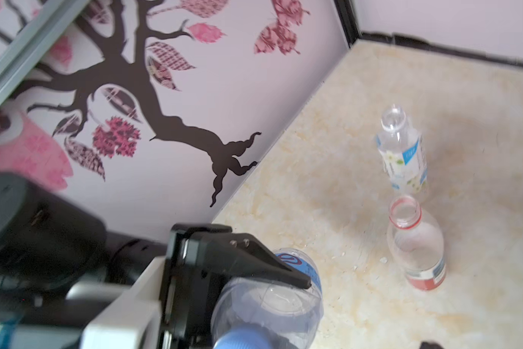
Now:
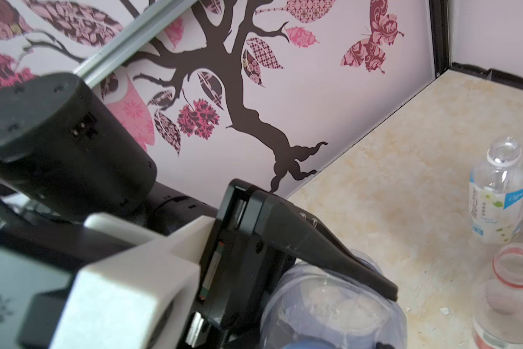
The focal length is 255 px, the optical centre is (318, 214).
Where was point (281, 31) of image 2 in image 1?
[183, 30]
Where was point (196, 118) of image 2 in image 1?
[113, 137]
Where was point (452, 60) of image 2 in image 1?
[360, 29]
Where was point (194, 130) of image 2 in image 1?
[115, 150]
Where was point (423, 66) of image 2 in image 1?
[336, 40]
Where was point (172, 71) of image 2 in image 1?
[71, 94]
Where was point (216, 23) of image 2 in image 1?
[108, 34]
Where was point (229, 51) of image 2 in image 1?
[131, 60]
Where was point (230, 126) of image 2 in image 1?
[154, 137]
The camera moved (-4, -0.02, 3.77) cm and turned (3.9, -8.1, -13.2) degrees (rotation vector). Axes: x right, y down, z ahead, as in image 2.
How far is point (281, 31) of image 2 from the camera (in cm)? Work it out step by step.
In image 1: (183, 30)
Lens distortion: small, but non-square pixels can throw off triangulation
Depth ≈ 54.0 cm
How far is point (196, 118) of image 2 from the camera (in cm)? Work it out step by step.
In image 1: (113, 137)
Lens distortion: small, but non-square pixels can throw off triangulation
Depth ≈ 56.1 cm
